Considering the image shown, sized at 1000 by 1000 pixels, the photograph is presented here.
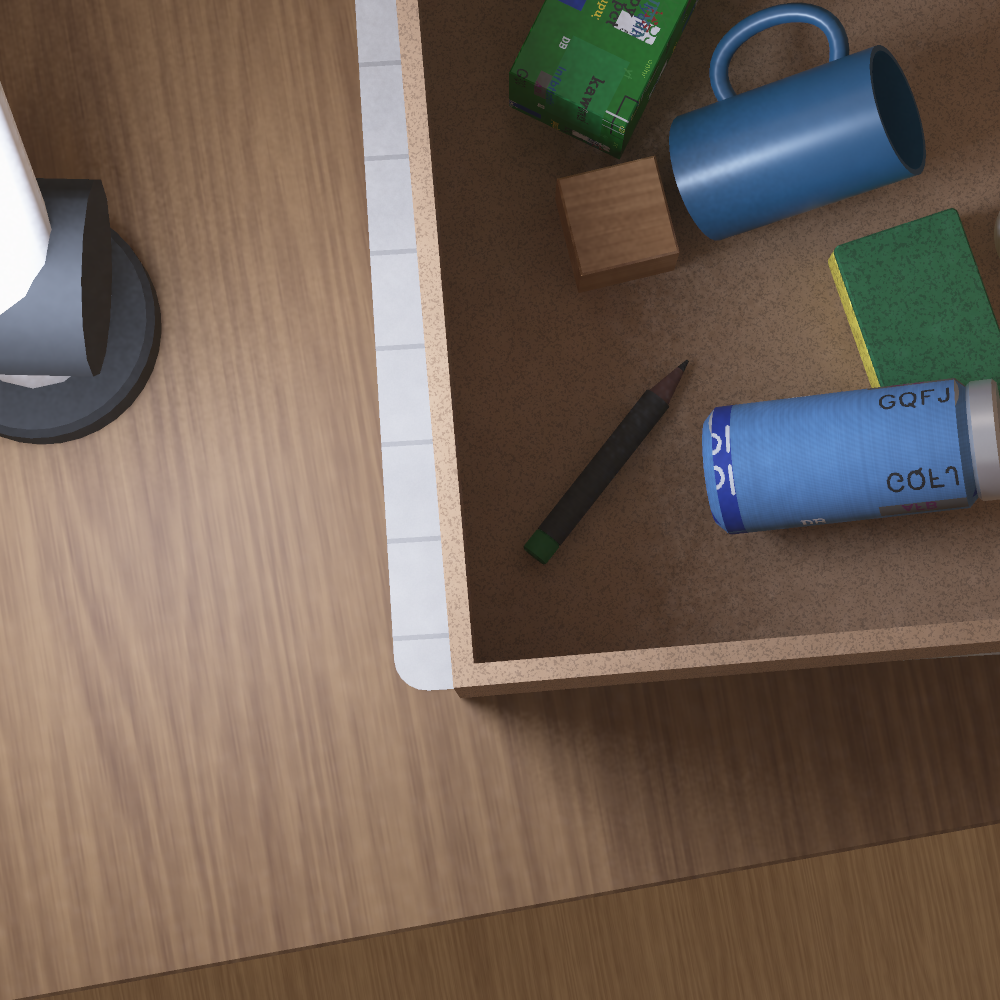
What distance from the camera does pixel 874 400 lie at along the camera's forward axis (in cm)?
136.6

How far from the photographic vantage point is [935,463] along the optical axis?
1348 mm

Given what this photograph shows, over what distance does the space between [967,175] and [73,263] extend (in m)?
0.494

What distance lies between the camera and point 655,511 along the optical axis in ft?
4.736

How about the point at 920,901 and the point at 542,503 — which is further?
the point at 920,901

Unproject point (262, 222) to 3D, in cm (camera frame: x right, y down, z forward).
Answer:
(-12.7, -14.8, 146.4)

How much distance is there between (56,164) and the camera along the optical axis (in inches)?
57.76

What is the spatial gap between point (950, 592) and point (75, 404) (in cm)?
46.6

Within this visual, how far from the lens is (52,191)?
4.174 ft

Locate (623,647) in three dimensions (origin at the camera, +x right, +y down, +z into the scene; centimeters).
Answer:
(6.5, 7.7, 143.7)

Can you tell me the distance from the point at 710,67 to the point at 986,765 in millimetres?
390

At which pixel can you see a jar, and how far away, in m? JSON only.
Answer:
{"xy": [852, 455], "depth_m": 1.356}

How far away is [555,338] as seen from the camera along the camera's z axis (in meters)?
1.453

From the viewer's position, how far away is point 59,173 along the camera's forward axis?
146.7 centimetres

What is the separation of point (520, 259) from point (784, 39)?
18.5cm

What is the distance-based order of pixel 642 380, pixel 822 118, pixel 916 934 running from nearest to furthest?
1. pixel 822 118
2. pixel 642 380
3. pixel 916 934

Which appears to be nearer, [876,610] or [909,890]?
[876,610]

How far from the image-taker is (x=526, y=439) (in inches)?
57.00

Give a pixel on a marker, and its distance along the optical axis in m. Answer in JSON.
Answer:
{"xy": [603, 467], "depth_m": 1.431}
